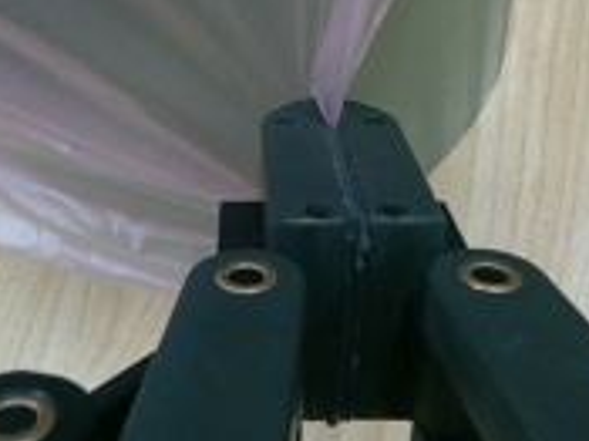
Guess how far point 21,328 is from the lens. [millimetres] Its depth is about 202mm.
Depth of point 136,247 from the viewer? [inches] It's about 7.6in away.
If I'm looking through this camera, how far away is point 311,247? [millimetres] That's 86mm.
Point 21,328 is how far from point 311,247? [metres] approx 0.142m
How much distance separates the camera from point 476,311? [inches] Around 2.9in.
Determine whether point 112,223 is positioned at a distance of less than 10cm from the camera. Nope.
